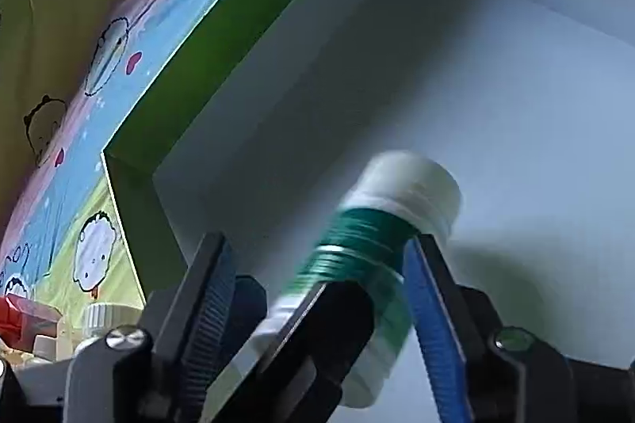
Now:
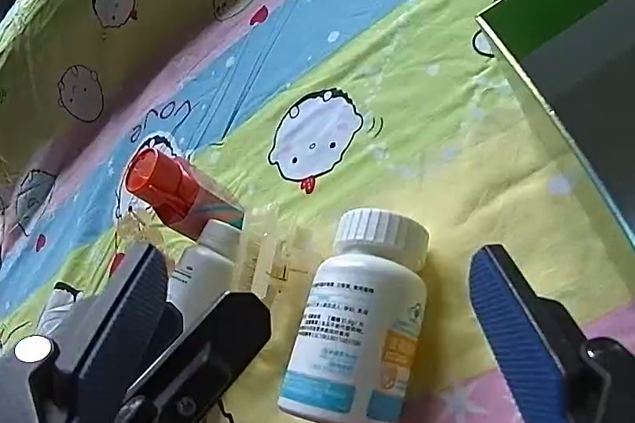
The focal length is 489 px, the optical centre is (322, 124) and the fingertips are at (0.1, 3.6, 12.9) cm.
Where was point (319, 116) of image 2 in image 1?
[94, 236]
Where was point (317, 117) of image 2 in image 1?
[94, 237]
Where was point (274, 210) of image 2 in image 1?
[81, 317]
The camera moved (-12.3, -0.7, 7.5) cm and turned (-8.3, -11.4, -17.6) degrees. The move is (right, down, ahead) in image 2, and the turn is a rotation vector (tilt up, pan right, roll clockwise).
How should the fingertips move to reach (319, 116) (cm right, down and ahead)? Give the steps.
Same point in image 1: (94, 236)
Lens distortion: too large to triangulate
Estimated depth: about 33.4 cm
Right of the camera = (x - centre x) * depth / focal length = (319 - 322) * 33.4 / 489 = -0.2 cm
Down from the camera = (y - centre y) * depth / focal length = (116 - 124) * 33.4 / 489 = -0.5 cm
From the fingertips = (right, down, depth) - fingertips = (-0.2, -0.5, 33.4) - (0.1, 3.6, 12.9) = (-0.3, -4.1, 20.5) cm
Would closing now pinch that exact spot? no
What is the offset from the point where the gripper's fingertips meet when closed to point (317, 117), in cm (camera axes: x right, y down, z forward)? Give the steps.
Same point in image 1: (94, 237)
Lens distortion: too large to triangulate
Estimated depth: about 33.6 cm
Right of the camera = (x - centre x) * depth / focal length = (317 - 322) * 33.6 / 489 = -0.3 cm
Down from the camera = (y - centre y) * depth / focal length = (117 - 124) * 33.6 / 489 = -0.5 cm
From the fingertips = (right, down, depth) - fingertips = (-0.3, -0.5, 33.6) - (0.1, 3.6, 12.9) = (-0.4, -4.1, 20.7) cm
Would closing now pinch that exact spot? no
